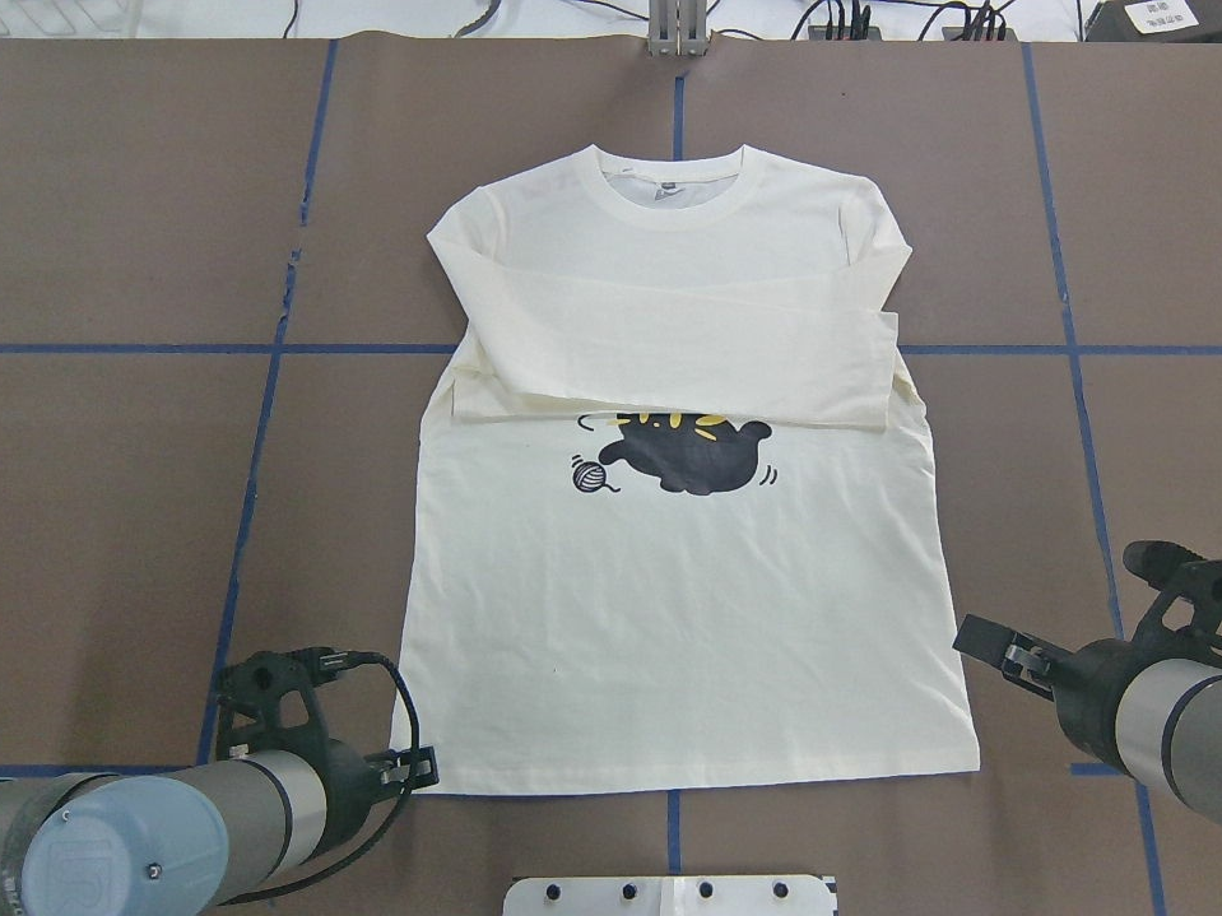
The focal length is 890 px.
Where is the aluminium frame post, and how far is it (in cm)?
(678, 27), 99.1 cm
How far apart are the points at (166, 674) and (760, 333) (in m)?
0.627
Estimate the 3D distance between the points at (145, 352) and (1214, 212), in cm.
113.1
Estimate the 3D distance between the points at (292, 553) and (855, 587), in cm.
51.9
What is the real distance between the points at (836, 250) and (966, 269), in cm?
13.8
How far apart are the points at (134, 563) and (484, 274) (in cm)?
42.1
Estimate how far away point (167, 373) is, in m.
0.887
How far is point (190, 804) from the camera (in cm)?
44.8
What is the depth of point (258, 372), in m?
0.889
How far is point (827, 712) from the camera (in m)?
0.774
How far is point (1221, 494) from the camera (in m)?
0.852
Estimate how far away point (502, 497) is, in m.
0.841
